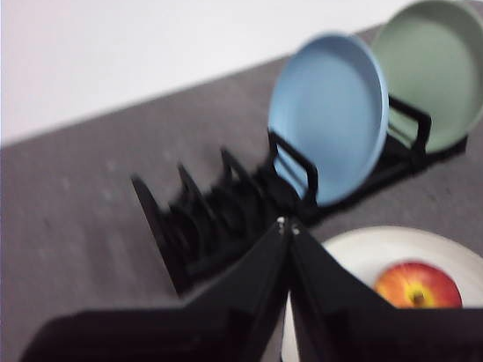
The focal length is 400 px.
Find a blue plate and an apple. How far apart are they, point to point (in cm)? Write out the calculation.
Blue plate: pixel (329, 106), depth ≈ 47.8 cm
Apple: pixel (413, 283), depth ≈ 30.5 cm
Offset in the image plane ≈ 16.1 cm
Depth offset = 47.8 − 30.5 = 17.3 cm
Distance = √(offset in the image plane² + depth offset²) = √(16.1² + 17.3²) = 23.6 cm
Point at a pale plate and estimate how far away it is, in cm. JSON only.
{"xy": [364, 251], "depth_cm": 40.1}
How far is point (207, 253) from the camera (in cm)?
40.9
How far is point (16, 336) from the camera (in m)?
0.379
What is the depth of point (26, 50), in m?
0.649
